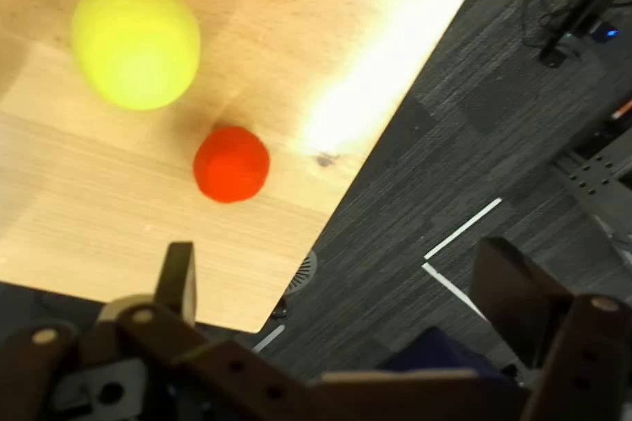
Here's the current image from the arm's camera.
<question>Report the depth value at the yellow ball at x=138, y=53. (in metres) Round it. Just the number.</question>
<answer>0.22</answer>
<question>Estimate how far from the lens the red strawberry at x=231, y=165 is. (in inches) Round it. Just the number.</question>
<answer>11</answer>
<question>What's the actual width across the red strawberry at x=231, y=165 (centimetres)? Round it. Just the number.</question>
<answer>4</answer>
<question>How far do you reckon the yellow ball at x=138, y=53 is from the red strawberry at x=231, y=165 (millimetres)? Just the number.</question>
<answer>81</answer>
